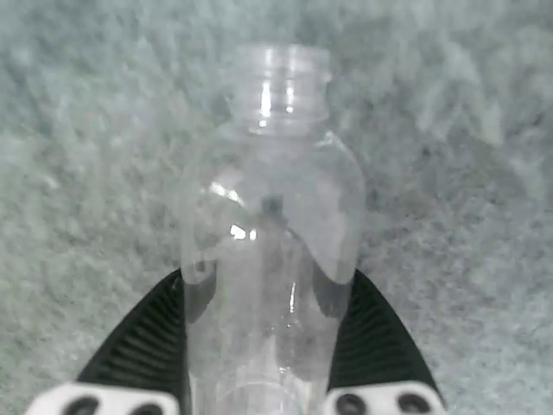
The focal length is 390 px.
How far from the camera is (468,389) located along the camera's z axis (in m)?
0.143

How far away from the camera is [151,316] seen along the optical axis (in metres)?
0.102

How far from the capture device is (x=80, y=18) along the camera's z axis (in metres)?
0.098

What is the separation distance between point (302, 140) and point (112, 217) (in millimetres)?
66

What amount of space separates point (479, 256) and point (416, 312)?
28mm

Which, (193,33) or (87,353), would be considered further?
(87,353)

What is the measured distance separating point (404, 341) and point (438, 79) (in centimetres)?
6.4

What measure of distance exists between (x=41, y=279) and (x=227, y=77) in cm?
9.9

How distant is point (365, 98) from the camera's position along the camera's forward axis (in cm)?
10.1

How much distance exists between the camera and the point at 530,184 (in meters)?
0.106

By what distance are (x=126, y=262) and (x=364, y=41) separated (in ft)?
0.327

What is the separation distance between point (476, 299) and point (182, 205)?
97 millimetres

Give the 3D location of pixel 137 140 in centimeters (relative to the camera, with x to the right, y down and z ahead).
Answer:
(-4.2, -1.9, 11.1)

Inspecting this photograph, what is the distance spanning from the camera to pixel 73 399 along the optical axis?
0.236 ft

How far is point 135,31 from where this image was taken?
0.098 meters

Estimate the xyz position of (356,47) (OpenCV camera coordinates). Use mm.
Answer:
(18, -39, 96)

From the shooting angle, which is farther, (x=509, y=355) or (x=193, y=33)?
(x=509, y=355)

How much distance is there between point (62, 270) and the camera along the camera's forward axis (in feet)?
0.441

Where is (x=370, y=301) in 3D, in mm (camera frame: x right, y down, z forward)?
(24, 26, 109)

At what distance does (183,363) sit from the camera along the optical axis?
0.292 ft
